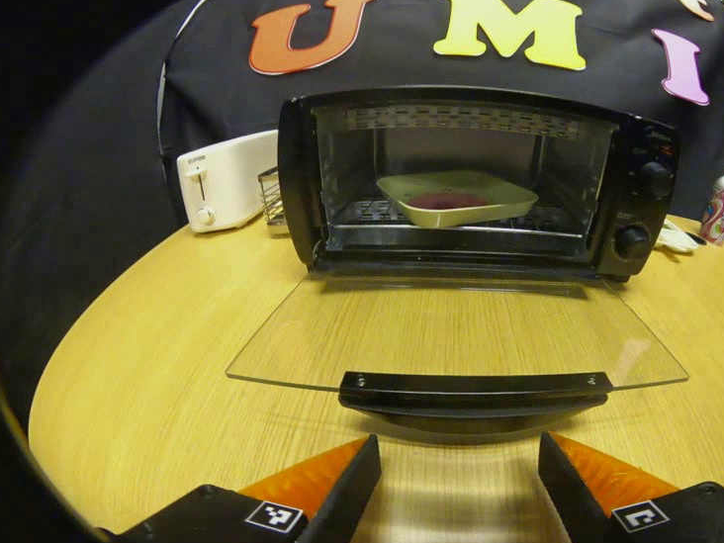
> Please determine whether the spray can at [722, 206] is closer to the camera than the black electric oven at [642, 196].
no
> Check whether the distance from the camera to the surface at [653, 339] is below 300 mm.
yes
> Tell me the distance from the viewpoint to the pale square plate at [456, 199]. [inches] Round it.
about 11 in
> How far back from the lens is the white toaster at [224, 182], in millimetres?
about 410 mm
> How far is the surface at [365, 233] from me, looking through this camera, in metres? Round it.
about 0.27 m
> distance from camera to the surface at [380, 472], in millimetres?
about 126 mm
